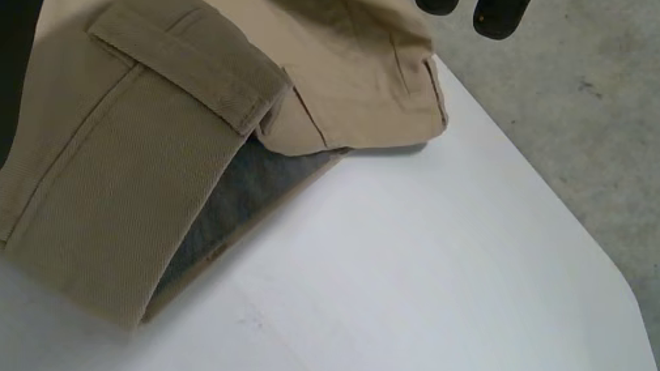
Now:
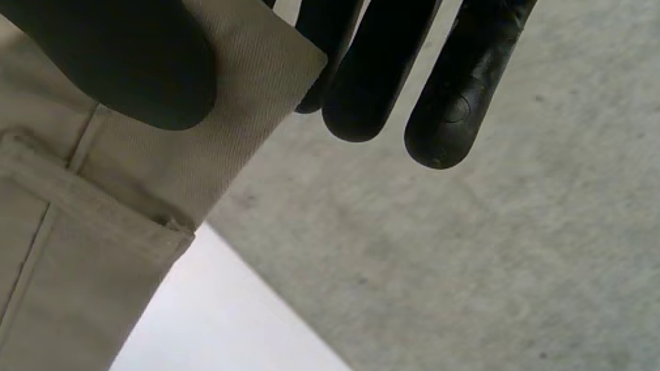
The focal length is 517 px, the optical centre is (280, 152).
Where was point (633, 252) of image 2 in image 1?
out of view
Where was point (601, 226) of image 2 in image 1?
out of view
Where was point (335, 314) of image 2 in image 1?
[540, 122]
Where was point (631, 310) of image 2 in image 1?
out of view
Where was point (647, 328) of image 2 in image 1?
out of view
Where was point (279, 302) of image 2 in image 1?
[474, 103]
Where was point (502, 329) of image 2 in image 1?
out of view
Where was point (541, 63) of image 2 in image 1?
out of view
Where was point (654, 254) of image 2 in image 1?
out of view
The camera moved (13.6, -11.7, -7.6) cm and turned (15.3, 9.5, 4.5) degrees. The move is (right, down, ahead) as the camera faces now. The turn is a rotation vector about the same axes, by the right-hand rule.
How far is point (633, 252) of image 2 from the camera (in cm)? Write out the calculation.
In image 1: out of view, so can't triangulate
Depth ≈ 63.2 cm
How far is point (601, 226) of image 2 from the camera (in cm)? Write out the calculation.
In image 1: out of view, so can't triangulate
Depth ≈ 63.9 cm
